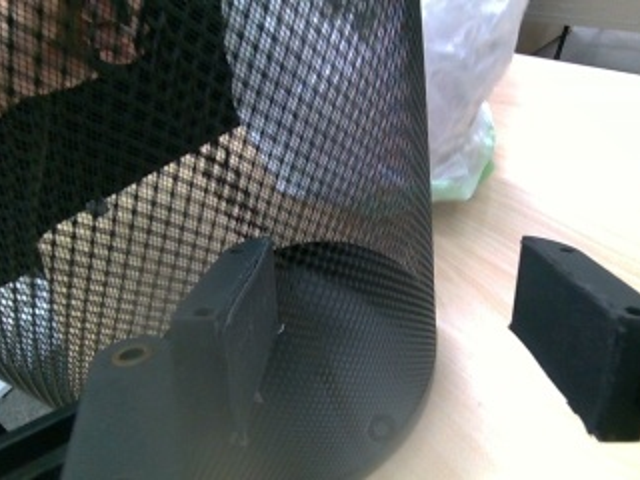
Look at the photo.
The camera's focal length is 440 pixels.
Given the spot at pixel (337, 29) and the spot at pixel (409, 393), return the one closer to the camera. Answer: The spot at pixel (337, 29) is in front.
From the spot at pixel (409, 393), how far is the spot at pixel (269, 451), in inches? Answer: Just about 3.4 inches.
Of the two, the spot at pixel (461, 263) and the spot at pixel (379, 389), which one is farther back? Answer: That would be the spot at pixel (461, 263).
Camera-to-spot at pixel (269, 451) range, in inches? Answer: 7.2 inches or so.
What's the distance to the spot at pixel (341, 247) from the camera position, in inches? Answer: The depth is 6.6 inches.
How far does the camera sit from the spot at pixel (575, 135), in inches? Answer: It's roughly 15.6 inches from the lens.
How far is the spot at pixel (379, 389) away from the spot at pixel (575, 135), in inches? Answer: ~13.1 inches
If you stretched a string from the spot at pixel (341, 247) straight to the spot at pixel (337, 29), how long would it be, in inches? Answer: That's roughly 3.0 inches.
